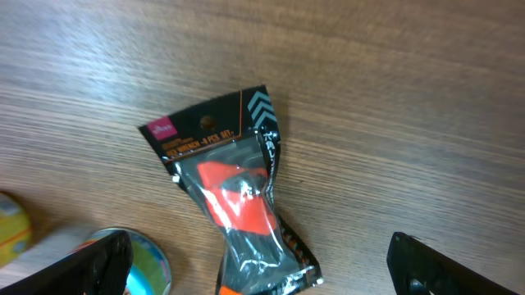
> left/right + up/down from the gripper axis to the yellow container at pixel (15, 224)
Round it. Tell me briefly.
Shift 0.17 metres left and 0.05 metres down.
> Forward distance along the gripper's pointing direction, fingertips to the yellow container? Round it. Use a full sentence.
Along the gripper's pointing direction, the yellow container lies ahead of the fingertips by 0.07 metres.
